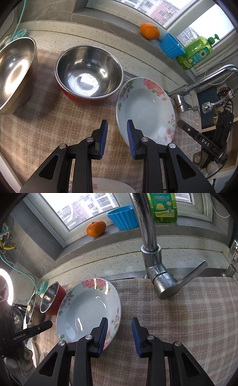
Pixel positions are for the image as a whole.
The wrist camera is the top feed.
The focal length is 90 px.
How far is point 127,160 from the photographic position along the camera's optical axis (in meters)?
0.154

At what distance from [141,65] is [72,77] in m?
0.263

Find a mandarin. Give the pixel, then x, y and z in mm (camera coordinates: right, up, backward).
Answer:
(149, 30), at (108, 229, -233)

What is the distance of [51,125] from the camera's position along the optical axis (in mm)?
121

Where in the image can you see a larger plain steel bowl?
[15,71]

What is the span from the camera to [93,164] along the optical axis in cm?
12.8

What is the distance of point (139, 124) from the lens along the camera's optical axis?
19.4 centimetres

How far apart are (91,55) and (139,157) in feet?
0.573

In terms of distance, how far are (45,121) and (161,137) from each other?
0.806 ft

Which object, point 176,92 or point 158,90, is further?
point 176,92

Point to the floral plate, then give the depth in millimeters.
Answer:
(145,110), 217 millimeters

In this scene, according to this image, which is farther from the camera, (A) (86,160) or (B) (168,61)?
(B) (168,61)

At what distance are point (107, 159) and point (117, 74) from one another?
6.10 inches

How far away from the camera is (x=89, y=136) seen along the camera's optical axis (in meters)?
0.143

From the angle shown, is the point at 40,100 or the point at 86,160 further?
the point at 40,100

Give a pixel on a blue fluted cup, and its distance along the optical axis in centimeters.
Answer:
[171, 45], 25.4 centimeters

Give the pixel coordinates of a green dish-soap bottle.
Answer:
(195,53)

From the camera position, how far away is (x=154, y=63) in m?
0.339

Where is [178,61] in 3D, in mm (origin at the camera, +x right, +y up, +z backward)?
(293, 179, -343)

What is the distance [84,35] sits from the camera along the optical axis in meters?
0.250

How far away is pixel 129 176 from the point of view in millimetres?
141

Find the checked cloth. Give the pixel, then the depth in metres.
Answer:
[44, 126], 0.114 metres

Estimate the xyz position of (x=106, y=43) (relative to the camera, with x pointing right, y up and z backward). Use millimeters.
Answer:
(-41, 196, -282)
